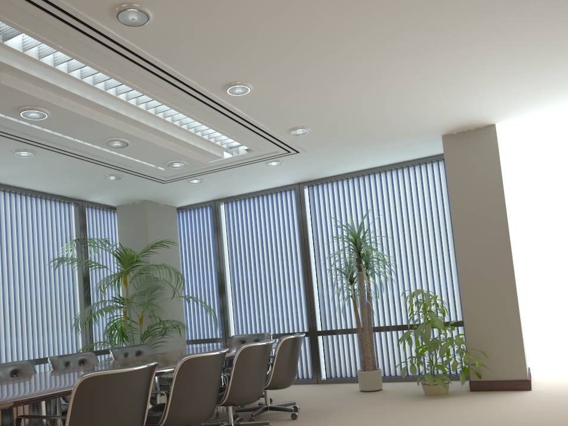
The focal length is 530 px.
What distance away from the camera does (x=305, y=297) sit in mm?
8023

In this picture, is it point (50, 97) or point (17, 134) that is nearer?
point (50, 97)

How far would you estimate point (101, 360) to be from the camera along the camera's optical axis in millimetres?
7873

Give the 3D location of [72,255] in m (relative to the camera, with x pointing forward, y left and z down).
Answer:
(7.76, 3.14, 0.62)

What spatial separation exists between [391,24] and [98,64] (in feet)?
7.04

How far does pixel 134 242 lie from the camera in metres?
8.28

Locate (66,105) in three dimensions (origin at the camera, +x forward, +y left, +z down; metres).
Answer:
(4.28, 1.73, -0.85)

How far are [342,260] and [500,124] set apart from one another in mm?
2830

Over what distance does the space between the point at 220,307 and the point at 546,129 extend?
5269 millimetres

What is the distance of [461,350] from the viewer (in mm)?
5840

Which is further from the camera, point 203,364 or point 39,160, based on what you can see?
point 39,160

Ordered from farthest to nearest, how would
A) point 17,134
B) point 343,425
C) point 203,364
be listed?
point 17,134, point 343,425, point 203,364

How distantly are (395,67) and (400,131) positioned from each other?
171 cm

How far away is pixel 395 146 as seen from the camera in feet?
22.3

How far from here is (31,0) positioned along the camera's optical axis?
319cm

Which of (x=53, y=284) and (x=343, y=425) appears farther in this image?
(x=53, y=284)

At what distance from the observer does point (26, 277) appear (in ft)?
22.6

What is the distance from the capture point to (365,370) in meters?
6.68

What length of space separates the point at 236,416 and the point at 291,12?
395 cm

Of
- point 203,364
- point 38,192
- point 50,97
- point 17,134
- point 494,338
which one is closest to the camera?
point 203,364

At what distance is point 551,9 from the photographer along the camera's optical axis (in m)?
3.91

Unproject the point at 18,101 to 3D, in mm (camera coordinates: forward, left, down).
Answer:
(4067, 2009, -838)

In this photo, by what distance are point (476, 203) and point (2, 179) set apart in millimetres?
5740
